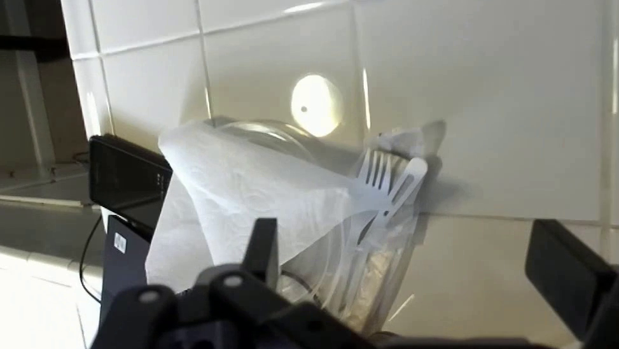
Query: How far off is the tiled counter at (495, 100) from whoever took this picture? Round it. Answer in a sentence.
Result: From the lens, the tiled counter at (495, 100) is about 12 in away.
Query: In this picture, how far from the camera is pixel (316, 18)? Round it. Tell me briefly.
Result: Measured from the camera, pixel (316, 18) is 14 in away.
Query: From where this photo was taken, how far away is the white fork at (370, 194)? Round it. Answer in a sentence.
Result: Relative to the camera, the white fork at (370, 194) sits at a depth of 12 in.
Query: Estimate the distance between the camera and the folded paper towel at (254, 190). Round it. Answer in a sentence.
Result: The z-distance from the camera to the folded paper towel at (254, 190) is 14 in.
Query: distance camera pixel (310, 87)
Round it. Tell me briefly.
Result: Pixel (310, 87) lies at roughly 15 in from the camera.
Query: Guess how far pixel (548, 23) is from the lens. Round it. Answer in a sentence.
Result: Relative to the camera, pixel (548, 23) sits at a depth of 11 in.
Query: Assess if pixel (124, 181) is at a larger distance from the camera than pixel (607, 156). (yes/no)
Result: yes
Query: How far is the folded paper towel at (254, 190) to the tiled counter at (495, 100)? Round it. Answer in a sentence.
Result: The actual distance between the folded paper towel at (254, 190) and the tiled counter at (495, 100) is close to 7 in.
